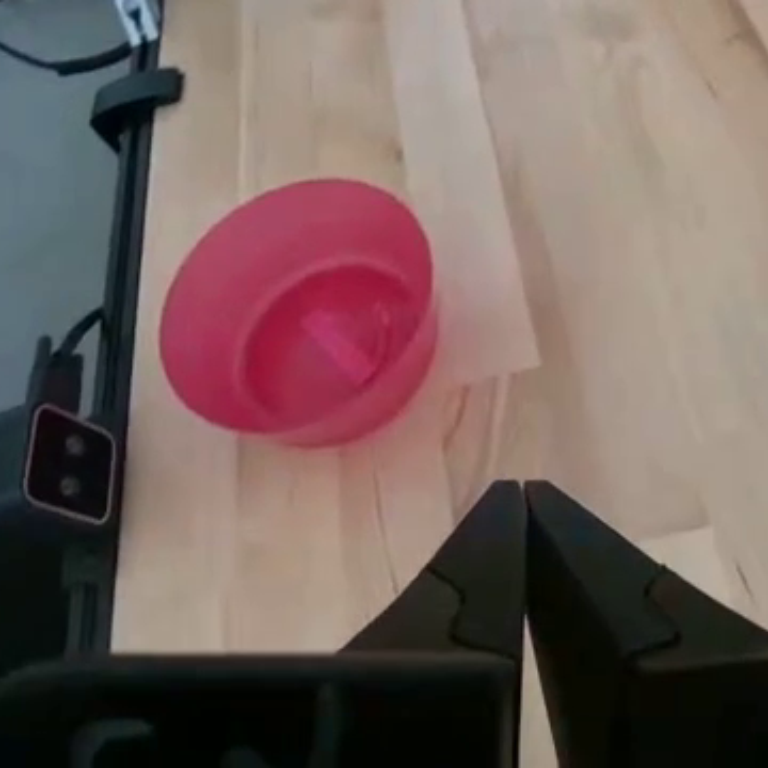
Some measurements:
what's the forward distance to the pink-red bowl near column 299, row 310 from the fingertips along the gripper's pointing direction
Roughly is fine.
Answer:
22 centimeters
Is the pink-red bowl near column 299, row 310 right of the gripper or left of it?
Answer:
left
